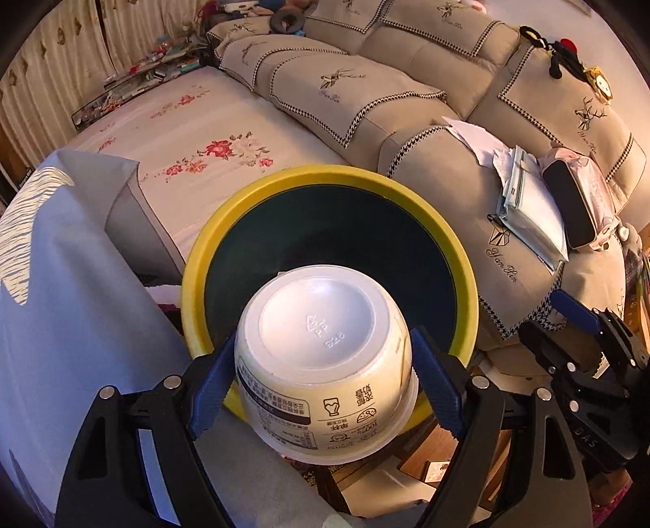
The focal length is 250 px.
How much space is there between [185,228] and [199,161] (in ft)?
1.12

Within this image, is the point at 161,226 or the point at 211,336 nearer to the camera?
the point at 211,336

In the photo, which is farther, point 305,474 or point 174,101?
point 174,101

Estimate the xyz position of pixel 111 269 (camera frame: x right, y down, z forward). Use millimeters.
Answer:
(-165, 1, 143)

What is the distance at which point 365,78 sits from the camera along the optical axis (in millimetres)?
724

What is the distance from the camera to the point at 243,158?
877 millimetres

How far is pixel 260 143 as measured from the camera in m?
0.92

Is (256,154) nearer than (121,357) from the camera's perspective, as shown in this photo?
No

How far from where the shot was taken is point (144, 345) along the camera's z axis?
0.405 ft

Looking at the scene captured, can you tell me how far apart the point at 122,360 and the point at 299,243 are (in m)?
0.22

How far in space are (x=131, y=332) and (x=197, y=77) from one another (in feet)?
6.64

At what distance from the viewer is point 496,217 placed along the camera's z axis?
514 mm

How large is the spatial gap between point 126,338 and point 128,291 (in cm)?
5.4

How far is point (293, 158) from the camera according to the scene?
89.0 cm

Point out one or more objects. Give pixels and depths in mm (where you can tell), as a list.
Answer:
- white plastic cup [325, 357]: 78 mm
- blue-clothed table [72, 304]
- floral mat [195, 134]: 944 mm

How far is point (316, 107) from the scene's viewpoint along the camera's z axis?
79.4 cm

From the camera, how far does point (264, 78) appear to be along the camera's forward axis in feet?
3.07

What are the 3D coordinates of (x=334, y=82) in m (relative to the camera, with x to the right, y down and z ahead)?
(0.041, -0.668, 0.722)
